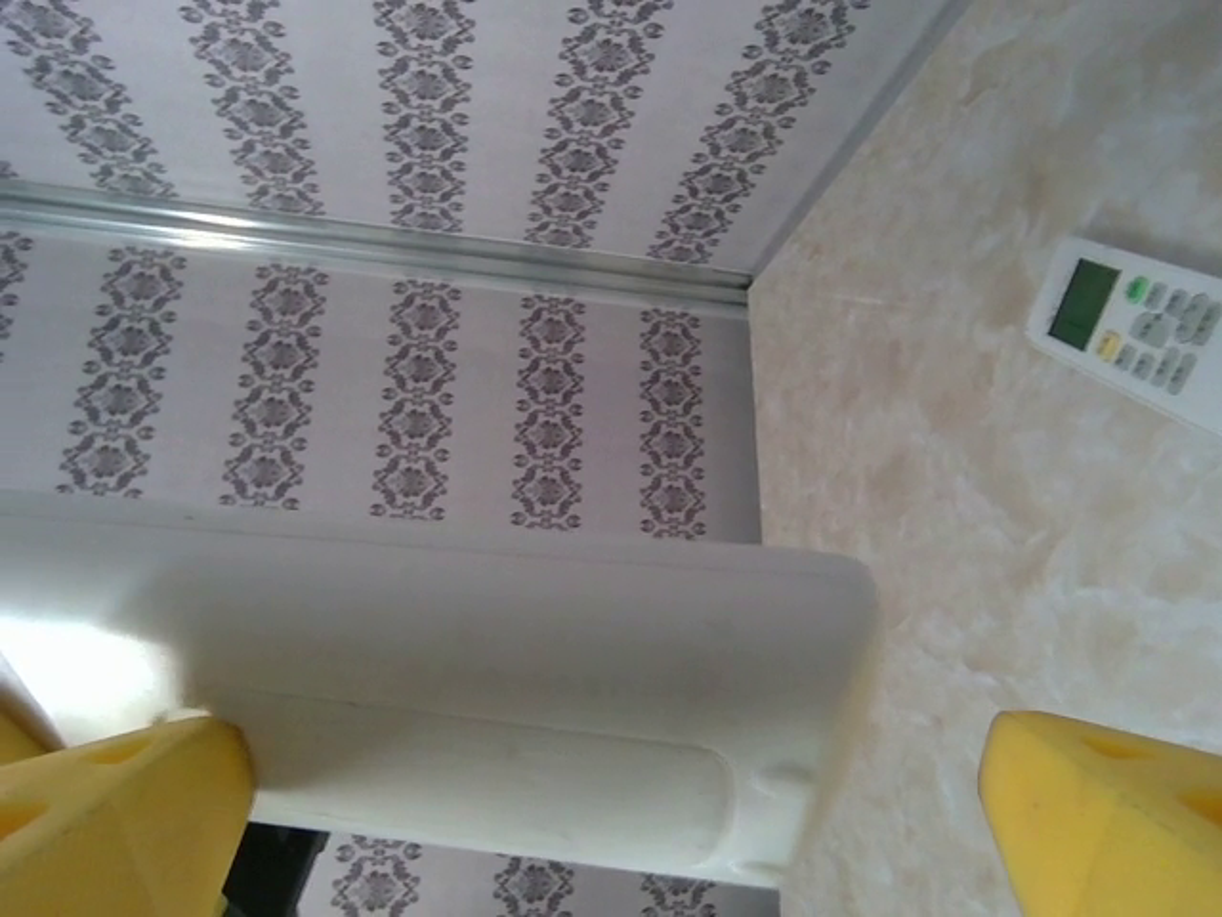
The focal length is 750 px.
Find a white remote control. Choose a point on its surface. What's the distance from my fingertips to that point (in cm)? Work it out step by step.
Where the fingertips would meet: at (616, 750), depth ~ 9.3 cm
White remote control: at (1127, 316), depth ~ 32.2 cm
Ahead = object depth - fingertip depth = 32.2 - 9.3 = 22.9 cm
Right of the fingertips ~ 22.3 cm
Down from the fingertips ~ -10.1 cm
Straight-line distance = sqrt(ahead**2 + right**2 + down**2) = sqrt(22.9**2 + 22.3**2 + (-10.1)**2) = 33.5 cm
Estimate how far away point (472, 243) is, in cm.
79.3
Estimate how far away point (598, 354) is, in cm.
82.0
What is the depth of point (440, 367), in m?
0.777
